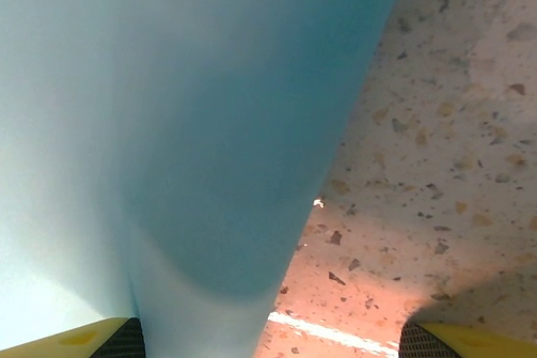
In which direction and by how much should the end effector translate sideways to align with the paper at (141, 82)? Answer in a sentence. The left/right gap between the gripper fingers and the paper at (141, 82) measures 24 mm to the left.
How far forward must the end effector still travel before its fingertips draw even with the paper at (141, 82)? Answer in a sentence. The gripper's remaining advance to be level with the paper at (141, 82) is 6 mm.
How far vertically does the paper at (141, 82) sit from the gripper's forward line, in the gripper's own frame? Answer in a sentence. According to the wrist camera, the paper at (141, 82) sits relative to the claw's center line at 55 mm up.
